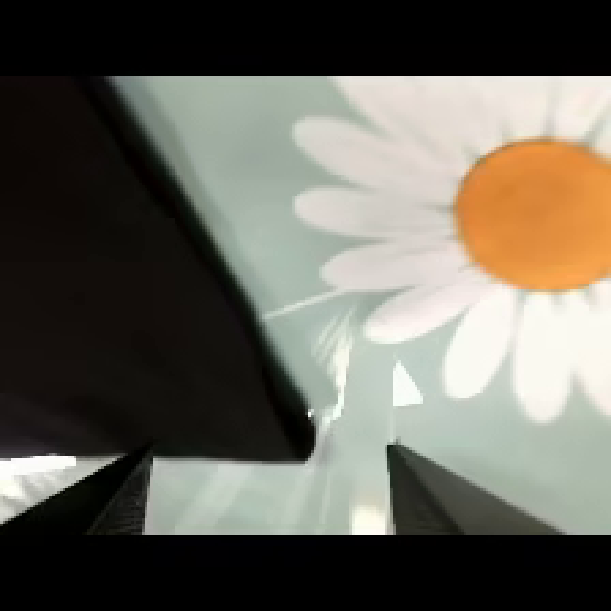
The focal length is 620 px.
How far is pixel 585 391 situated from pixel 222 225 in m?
0.119

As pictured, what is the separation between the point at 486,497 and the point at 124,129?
146 millimetres

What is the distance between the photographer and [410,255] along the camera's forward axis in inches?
6.99

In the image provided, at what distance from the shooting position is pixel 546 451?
0.202 metres

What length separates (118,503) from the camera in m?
0.159

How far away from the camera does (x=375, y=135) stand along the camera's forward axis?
159 millimetres

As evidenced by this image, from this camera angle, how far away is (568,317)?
16.9 cm

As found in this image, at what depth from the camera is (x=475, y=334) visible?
0.185 m

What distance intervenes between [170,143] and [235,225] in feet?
0.102

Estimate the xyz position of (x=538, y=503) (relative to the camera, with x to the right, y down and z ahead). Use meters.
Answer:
(0.095, 0.057, 0.219)

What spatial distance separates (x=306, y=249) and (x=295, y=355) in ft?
0.149

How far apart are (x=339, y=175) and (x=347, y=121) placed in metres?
0.015

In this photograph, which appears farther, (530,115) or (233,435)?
(233,435)

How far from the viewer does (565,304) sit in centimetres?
16.7

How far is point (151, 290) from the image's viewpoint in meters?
0.226

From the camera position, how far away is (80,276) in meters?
0.235

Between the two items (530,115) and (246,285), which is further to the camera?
(246,285)

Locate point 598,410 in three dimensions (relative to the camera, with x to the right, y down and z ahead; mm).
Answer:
(97, 21, 183)

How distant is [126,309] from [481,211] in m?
0.134

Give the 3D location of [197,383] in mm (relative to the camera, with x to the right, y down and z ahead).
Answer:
(-27, 17, 249)

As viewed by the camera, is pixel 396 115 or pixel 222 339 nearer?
pixel 396 115
